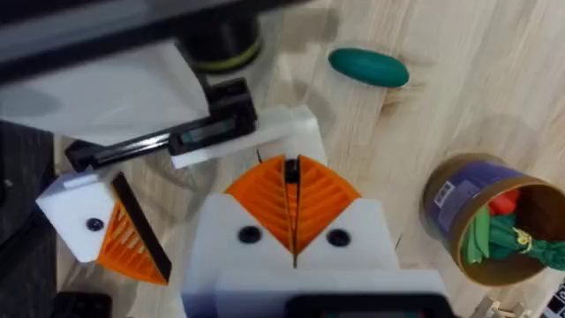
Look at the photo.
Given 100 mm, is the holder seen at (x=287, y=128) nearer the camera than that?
No.
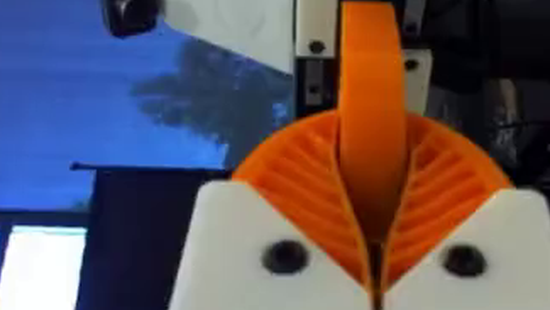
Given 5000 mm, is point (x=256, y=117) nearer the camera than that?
Yes.
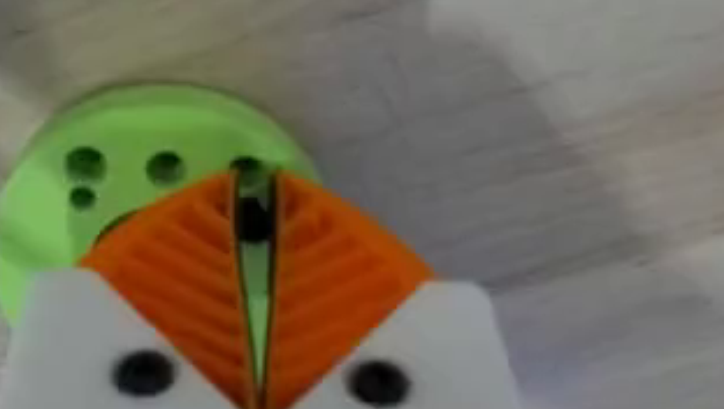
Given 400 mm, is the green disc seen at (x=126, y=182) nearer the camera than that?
Yes.
